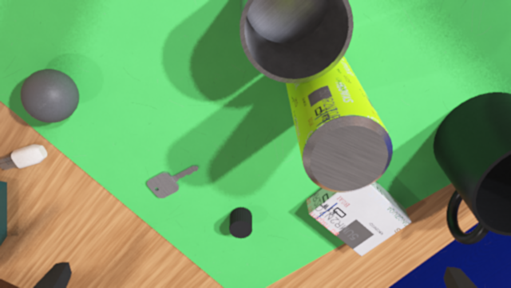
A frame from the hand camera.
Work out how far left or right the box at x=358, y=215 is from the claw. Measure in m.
From here, 0.095 metres right.
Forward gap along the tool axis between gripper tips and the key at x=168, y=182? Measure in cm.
25.8 centimetres from the fingertips.
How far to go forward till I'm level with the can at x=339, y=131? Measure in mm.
About 132 millimetres along the axis.
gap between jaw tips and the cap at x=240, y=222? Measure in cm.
Roughly 31.0 centimetres.
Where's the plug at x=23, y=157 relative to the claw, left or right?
For the plug at x=23, y=157, it's left.
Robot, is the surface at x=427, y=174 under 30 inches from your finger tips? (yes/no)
Yes
